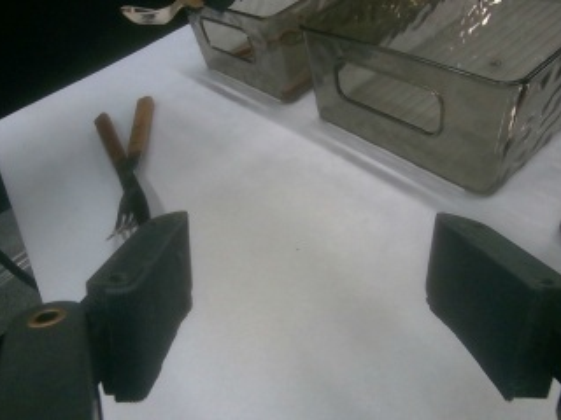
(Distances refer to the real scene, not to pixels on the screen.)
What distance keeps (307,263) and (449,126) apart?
11.0cm

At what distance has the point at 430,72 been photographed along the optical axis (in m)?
0.20

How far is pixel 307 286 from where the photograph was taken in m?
0.21

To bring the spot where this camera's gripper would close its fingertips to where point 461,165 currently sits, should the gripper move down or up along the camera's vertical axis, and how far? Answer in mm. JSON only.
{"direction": "up", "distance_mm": 33}

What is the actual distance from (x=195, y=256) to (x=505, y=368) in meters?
0.20

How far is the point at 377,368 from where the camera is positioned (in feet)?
0.58

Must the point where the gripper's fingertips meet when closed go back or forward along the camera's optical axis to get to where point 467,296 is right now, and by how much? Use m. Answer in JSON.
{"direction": "back", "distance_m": 0.026}

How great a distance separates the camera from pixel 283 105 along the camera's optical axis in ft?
1.12

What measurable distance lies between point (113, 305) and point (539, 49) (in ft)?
1.21

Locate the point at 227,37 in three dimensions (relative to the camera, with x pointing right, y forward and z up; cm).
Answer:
(-4.9, 34.8, 15.9)

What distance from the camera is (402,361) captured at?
0.18 metres

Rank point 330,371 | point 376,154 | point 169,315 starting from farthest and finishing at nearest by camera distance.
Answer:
1. point 376,154
2. point 330,371
3. point 169,315

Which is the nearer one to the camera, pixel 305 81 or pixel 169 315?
pixel 169 315

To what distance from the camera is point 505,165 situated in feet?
0.70

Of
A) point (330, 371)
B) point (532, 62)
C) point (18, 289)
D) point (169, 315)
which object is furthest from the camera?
point (18, 289)

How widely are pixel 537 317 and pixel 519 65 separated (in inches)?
11.89

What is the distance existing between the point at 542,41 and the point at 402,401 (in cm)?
31.4

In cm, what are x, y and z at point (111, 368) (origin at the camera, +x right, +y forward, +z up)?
(-3.1, 6.8, -2.9)

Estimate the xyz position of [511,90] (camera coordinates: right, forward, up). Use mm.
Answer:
(104, 173, 54)

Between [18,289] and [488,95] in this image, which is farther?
[18,289]

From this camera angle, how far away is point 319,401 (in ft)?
0.57

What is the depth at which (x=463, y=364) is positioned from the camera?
0.17m

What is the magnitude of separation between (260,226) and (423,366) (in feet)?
0.41

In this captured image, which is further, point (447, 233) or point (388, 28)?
point (388, 28)

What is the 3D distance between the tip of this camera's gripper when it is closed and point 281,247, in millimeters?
124

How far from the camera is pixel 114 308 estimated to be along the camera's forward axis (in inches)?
2.56

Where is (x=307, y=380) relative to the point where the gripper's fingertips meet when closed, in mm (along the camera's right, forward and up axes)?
(6, 67, -74)
